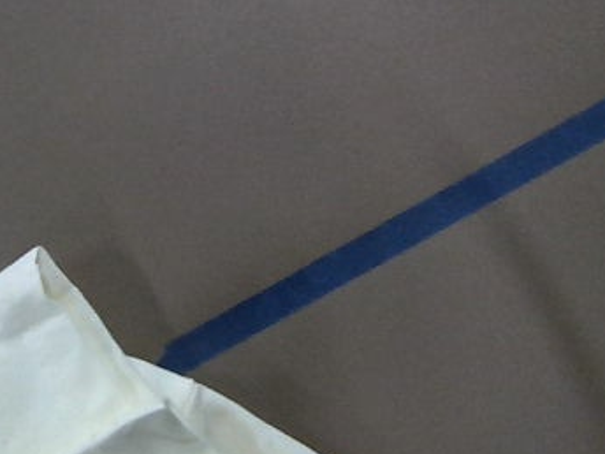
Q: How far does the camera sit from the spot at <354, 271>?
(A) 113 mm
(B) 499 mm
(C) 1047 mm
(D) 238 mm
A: D
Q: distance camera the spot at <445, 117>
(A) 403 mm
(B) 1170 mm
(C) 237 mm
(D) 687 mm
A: C
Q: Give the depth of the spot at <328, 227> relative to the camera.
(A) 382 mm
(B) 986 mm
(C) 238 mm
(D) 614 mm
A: C
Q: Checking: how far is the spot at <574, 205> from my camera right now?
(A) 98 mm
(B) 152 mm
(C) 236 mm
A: C
